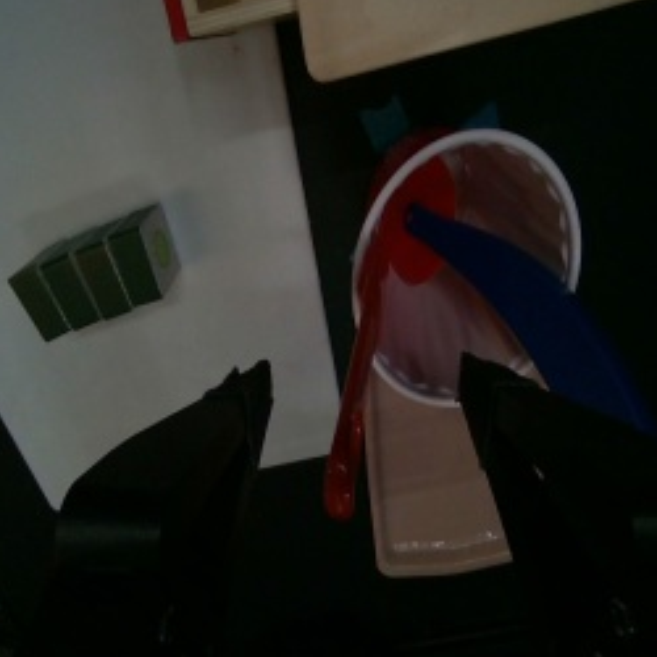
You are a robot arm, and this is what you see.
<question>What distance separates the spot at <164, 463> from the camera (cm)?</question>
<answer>Approximately 8.2 cm.</answer>
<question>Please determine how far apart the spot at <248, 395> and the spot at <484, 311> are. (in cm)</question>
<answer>Approximately 15.8 cm.</answer>
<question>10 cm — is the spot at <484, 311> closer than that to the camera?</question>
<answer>Nope.</answer>
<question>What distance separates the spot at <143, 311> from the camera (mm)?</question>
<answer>Approximately 299 mm.</answer>
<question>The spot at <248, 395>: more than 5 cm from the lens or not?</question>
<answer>Yep.</answer>
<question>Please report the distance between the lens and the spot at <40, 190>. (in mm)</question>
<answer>Approximately 265 mm.</answer>
